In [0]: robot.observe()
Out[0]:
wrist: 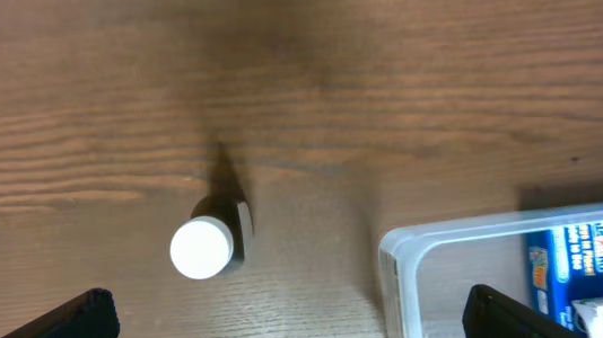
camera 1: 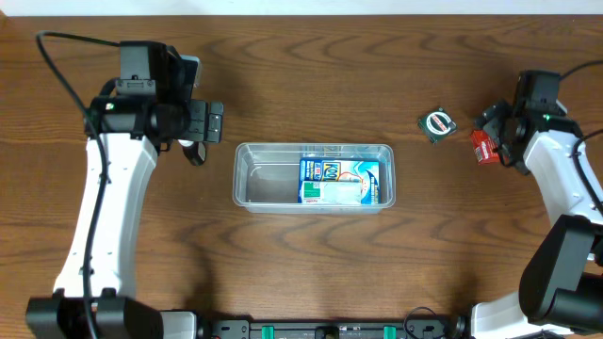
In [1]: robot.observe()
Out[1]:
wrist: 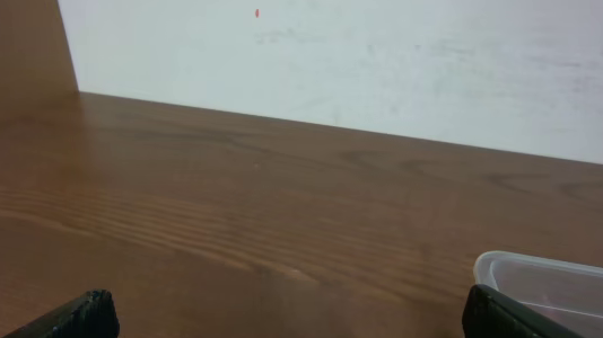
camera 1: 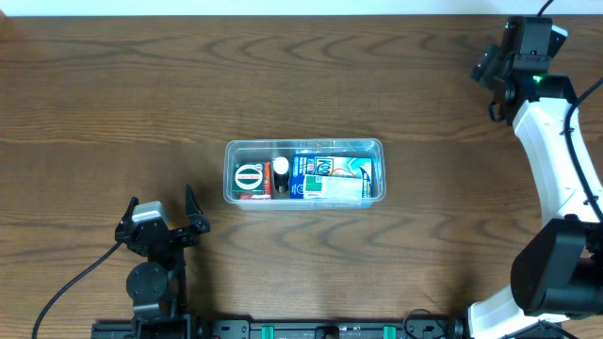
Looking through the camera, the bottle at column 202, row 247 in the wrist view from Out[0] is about 18.0 cm away.
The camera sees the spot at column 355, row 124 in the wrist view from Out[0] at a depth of 30.2 cm.
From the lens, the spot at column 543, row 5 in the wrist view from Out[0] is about 31.6 cm away.
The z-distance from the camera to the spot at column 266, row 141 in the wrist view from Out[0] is 29.8 cm.
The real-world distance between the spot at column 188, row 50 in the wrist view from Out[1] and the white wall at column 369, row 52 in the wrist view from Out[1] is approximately 29.1 cm.
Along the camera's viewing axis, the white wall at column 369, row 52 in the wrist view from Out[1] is 54.8 cm out.
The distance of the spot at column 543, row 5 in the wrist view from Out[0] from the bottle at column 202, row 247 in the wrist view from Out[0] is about 33.5 cm.
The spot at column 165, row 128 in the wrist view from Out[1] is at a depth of 56.5 cm.
